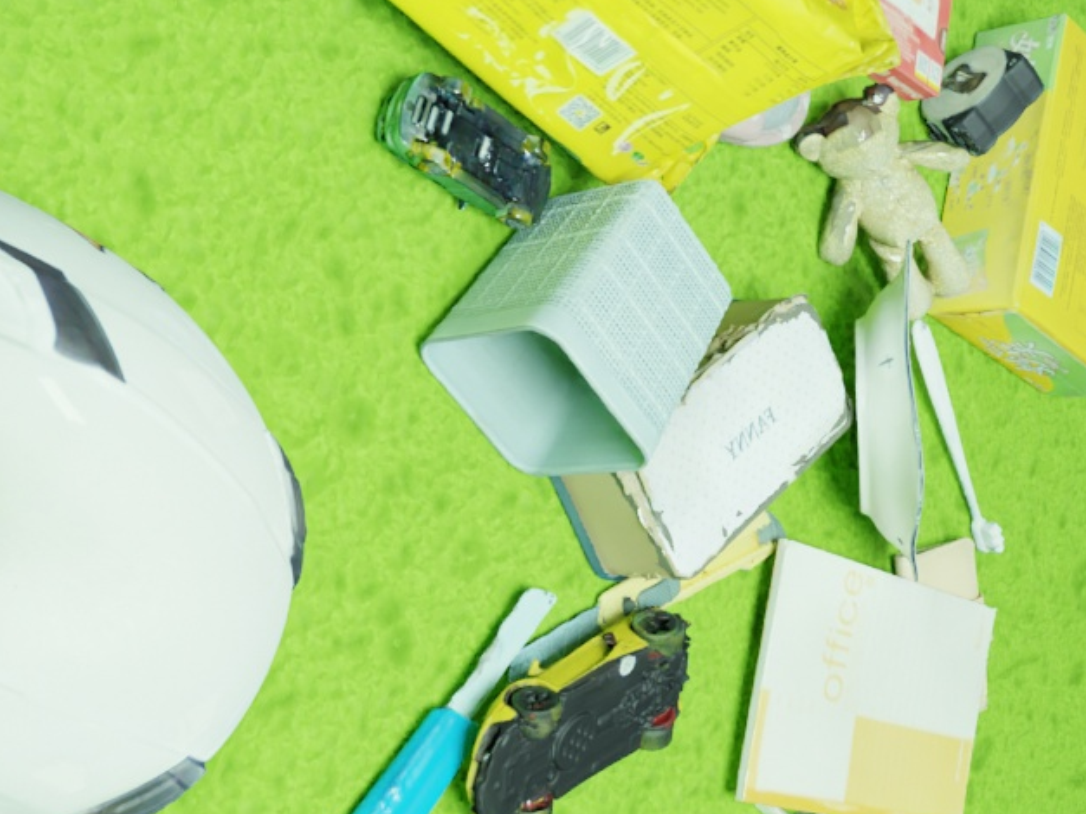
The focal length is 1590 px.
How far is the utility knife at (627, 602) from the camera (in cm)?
81.9
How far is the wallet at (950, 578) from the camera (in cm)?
100.3
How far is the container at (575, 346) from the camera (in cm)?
73.4
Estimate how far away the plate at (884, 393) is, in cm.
89.9
